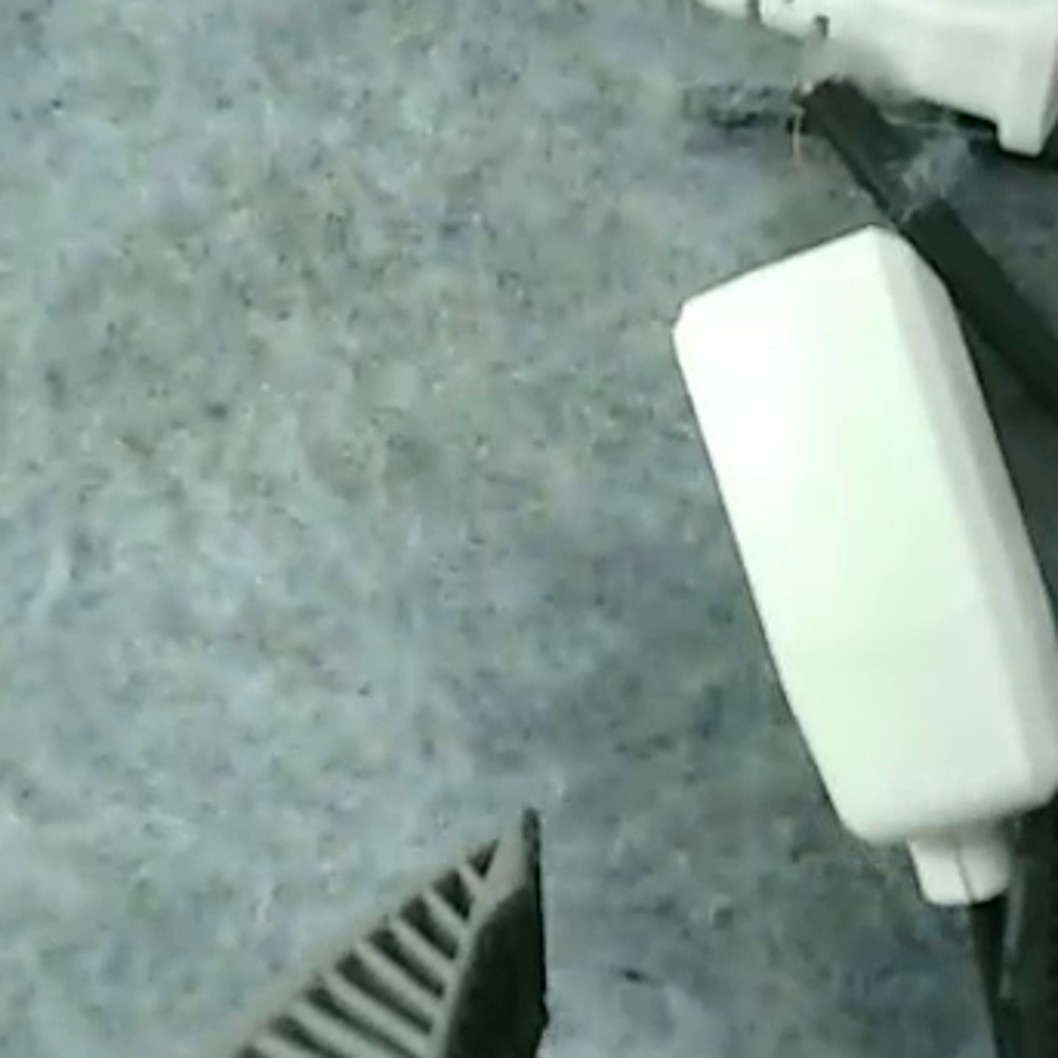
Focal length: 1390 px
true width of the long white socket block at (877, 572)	2.3 cm.
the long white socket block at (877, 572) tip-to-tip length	5.8 cm.
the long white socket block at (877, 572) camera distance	11.3 cm.
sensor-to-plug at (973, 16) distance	12.6 cm.
